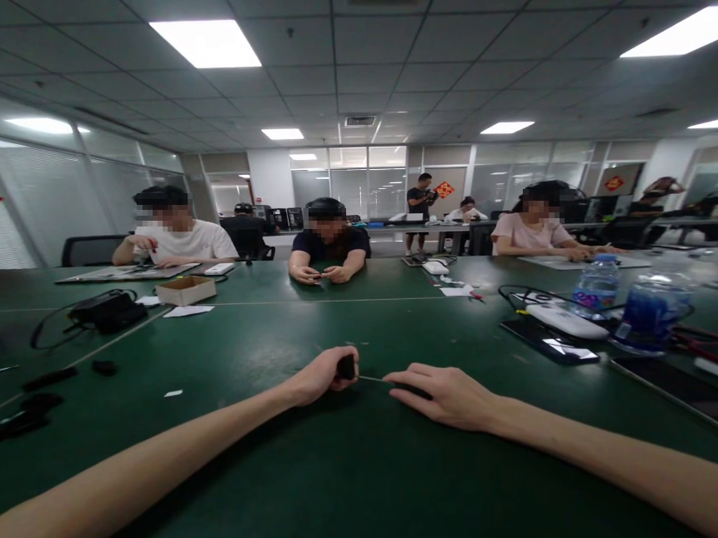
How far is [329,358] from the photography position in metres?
0.343

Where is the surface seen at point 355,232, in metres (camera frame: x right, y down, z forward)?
(-0.020, -0.259, 1.396)

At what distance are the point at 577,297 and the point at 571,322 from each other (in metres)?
0.124

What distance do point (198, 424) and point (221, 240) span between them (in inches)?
56.48

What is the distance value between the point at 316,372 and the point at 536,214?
150.6cm

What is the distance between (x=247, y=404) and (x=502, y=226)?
5.473ft

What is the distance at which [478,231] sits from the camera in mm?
3084

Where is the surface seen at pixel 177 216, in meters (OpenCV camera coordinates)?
(-0.870, -0.331, 1.209)

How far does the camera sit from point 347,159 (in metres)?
6.226

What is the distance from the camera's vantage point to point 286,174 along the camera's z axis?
527.8 centimetres

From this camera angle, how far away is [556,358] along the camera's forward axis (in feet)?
1.533

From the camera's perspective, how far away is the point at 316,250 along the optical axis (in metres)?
1.297

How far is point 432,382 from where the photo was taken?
1.049ft

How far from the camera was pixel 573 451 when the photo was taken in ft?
0.849

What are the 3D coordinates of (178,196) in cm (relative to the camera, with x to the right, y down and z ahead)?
(-85.6, -45.6, 119.5)

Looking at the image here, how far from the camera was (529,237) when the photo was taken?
1.536 meters
